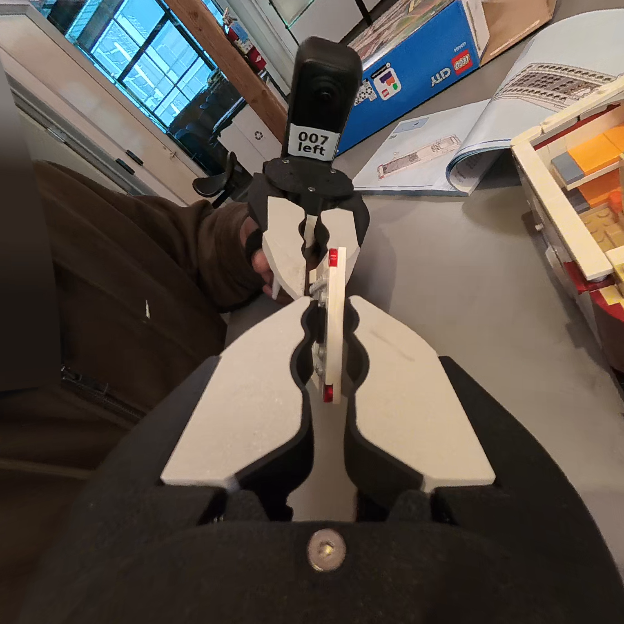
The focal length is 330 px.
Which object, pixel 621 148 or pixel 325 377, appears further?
pixel 621 148

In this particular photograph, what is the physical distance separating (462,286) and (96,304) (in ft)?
1.068

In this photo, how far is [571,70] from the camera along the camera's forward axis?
0.738ft

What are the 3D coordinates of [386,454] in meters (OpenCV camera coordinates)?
(0.016, 0.030, 0.066)

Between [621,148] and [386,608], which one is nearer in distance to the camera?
[386,608]

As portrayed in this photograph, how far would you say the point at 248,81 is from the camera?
103.32 inches

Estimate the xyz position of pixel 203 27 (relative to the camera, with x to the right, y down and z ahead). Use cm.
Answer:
(-73.8, -196.5, 242.1)

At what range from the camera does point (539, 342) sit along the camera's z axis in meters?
0.175

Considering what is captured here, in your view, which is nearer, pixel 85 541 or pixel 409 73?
pixel 85 541

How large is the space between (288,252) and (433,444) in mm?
162

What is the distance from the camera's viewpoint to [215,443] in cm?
7.1

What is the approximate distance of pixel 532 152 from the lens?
0.549 feet

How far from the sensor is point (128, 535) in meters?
0.056

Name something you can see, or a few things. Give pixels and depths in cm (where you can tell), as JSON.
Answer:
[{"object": "panel", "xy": [335, 329], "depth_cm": 13.0}, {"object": "blue cardboard box", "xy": [421, 70], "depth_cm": 41.8}, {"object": "open instruction booklet", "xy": [451, 151]}, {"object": "open-topped van", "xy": [620, 201]}]

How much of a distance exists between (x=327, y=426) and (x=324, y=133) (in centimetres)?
22.7

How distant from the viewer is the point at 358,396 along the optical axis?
8.0cm

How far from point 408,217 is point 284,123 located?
2.932 m

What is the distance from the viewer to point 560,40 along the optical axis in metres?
0.241
